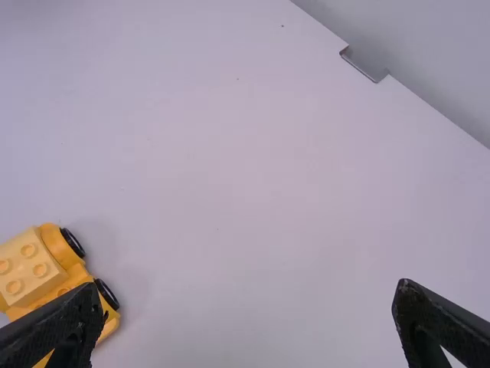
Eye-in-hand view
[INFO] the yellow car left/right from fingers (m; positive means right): -0.13
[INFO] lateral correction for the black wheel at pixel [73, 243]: left
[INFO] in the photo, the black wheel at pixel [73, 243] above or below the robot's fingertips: above
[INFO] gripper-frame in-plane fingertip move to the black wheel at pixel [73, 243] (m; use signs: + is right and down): (-0.12, 0.06)
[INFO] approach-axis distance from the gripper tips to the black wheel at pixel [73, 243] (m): 0.10
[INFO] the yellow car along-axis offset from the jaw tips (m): 0.08
